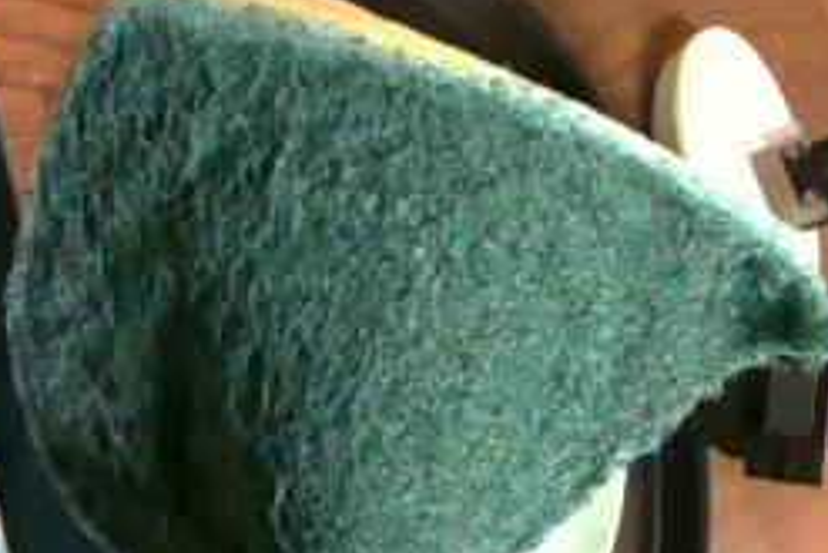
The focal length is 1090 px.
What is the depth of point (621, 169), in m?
0.087
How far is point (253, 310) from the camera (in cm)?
8.7
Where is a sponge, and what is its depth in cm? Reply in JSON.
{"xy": [390, 293], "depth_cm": 8.5}
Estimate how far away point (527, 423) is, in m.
0.089
